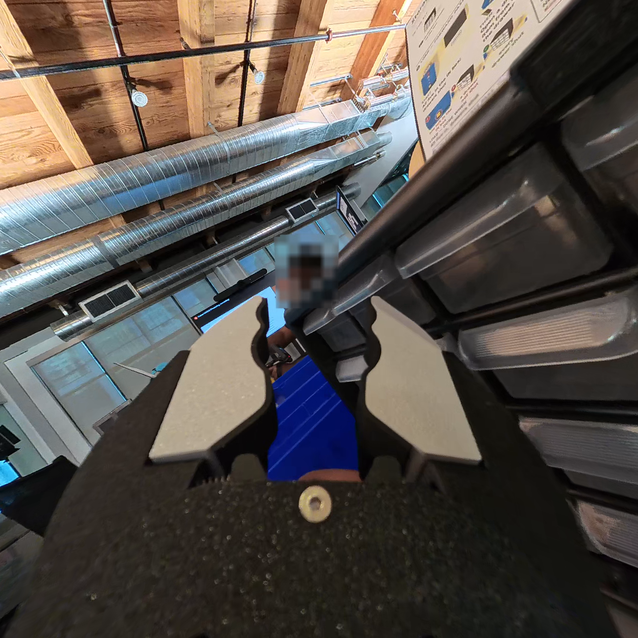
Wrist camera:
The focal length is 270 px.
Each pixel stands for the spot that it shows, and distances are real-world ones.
1. So how far is the spot at x=446, y=323 from the spot at x=223, y=436? Reply in plain English.
10.2 cm
2. So how far is the spot at x=60, y=479 from the spot at x=571, y=201? Reply in plain English.
162.4 cm
3. So how far is the spot at x=304, y=127 from the spot at x=251, y=428? Reply in plain English.
402.2 cm
4. The spot at x=571, y=201 is how far from the camera? Reply in plain English.
Estimated at 7.0 cm.
5. please estimate depth for the spot at x=524, y=380
Reply in plain English.
11.2 cm from the camera.
6. Between the spot at x=251, y=428 and the spot at x=446, y=323, how much farther out is the latter? Reply in plain English.
5.4 cm farther.
7. distance camera the spot at x=60, y=479
Reply in plain English.
Looks like 106.6 cm.
